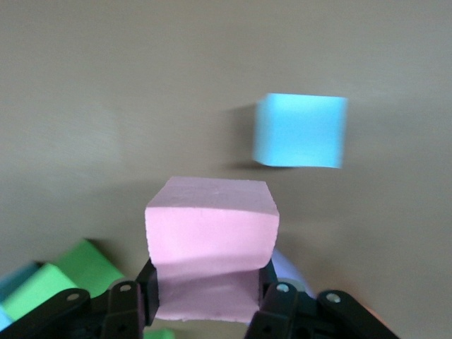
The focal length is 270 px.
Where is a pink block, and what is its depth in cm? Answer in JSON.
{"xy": [212, 219], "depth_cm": 12.6}
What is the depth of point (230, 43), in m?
0.27
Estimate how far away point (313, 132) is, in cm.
23.1
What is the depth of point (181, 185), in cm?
15.3
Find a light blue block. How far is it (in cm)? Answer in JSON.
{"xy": [300, 131], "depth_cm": 23.0}
